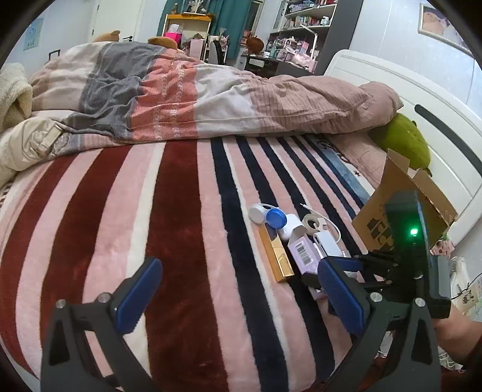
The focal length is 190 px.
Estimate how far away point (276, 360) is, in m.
0.14
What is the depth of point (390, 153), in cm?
24.4
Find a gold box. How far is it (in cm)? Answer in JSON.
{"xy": [282, 268], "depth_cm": 21.5}
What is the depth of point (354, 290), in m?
0.07
